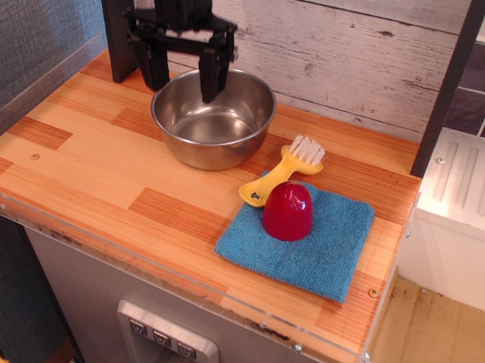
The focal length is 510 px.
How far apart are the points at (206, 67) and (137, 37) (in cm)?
6.7
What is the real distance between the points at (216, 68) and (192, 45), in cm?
2.8
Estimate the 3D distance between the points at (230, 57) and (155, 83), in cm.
8.1
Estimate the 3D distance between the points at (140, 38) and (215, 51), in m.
0.069
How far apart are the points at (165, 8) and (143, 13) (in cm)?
3.5
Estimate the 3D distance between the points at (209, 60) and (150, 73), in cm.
6.4
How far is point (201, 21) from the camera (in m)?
0.405
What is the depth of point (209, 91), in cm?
42.5
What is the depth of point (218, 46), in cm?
40.1
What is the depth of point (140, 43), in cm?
42.5
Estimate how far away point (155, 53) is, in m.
0.438
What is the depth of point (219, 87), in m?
0.443
